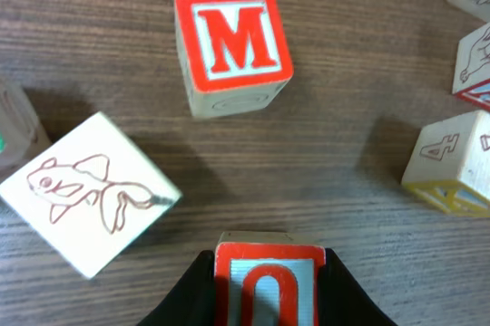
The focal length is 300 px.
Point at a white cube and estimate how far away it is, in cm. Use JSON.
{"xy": [90, 193], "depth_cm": 6.9}
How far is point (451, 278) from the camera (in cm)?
12.9
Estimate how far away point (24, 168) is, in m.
0.066
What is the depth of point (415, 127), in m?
0.132
